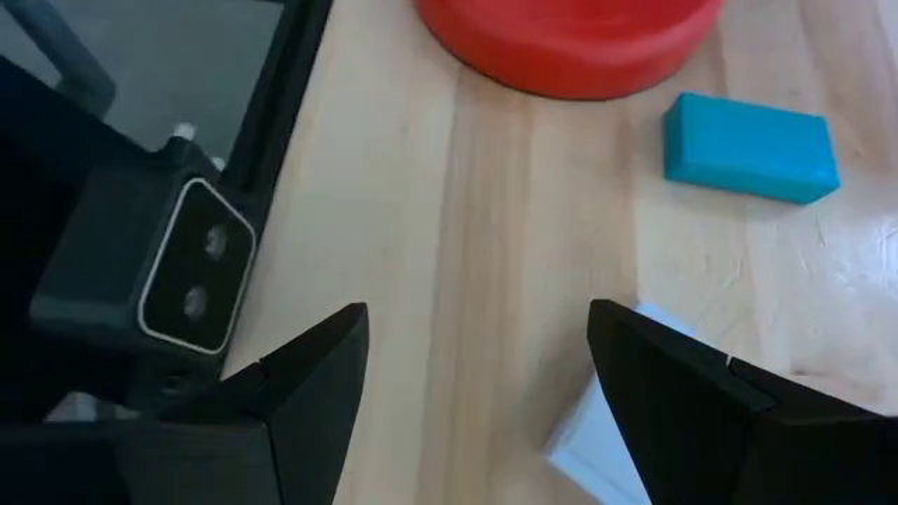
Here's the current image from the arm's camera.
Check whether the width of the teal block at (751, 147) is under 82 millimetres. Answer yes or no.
Yes
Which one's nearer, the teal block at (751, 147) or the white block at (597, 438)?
The white block
